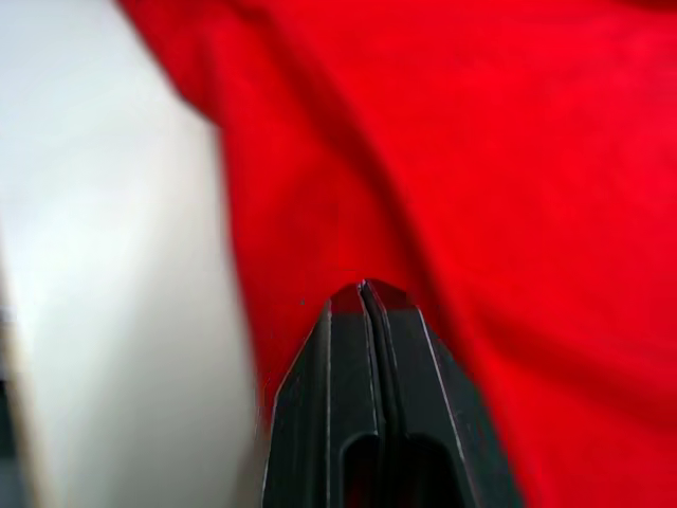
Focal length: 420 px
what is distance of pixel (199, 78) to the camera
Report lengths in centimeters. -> 16cm
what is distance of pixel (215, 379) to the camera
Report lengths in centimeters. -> 11cm
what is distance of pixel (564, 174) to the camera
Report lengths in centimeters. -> 14cm
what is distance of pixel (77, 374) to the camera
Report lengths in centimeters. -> 11cm
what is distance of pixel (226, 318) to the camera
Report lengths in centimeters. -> 11cm
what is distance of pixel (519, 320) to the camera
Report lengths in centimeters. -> 10cm
